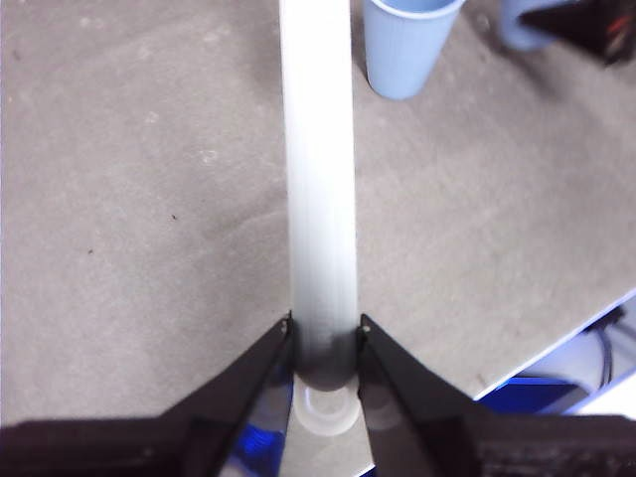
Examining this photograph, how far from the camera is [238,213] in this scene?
1.254ft

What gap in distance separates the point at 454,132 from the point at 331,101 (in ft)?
1.07

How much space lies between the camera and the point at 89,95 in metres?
0.43

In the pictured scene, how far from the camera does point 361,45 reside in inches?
17.82

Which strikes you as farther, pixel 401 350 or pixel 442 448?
pixel 401 350

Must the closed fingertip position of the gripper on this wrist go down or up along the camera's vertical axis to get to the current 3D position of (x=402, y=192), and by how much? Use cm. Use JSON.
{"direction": "up", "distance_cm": 6.7}

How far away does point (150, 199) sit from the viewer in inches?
15.29

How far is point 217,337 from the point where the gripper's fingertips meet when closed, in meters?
0.23

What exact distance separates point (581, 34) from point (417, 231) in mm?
191

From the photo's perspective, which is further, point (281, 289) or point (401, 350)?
point (281, 289)

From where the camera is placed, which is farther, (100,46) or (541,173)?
(100,46)

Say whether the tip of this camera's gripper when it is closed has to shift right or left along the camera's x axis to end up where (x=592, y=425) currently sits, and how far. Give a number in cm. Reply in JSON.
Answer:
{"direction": "right", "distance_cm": 3.3}

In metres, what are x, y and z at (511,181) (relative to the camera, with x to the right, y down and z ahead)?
(0.160, -0.050, 0.391)

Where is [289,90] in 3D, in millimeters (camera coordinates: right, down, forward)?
(-9, -37, 114)

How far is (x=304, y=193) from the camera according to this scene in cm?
11.5

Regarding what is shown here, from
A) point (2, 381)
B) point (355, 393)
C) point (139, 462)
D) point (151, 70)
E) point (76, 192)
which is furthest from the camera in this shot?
point (151, 70)

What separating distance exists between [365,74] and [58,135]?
29.1cm

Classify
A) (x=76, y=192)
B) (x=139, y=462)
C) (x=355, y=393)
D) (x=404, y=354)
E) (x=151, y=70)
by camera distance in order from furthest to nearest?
(x=151, y=70), (x=76, y=192), (x=355, y=393), (x=404, y=354), (x=139, y=462)

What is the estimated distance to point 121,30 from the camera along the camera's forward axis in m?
0.46

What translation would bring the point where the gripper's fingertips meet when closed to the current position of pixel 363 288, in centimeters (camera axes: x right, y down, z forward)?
(3.0, 1.2, 22.5)

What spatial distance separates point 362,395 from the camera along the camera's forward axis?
0.12 m

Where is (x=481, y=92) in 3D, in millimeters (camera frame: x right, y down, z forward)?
(147, -138, 428)

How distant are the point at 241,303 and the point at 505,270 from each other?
0.21 metres

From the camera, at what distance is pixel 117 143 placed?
410mm

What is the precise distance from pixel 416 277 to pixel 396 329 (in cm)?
4.5

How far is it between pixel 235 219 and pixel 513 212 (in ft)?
0.77

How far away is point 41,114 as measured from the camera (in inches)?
16.66
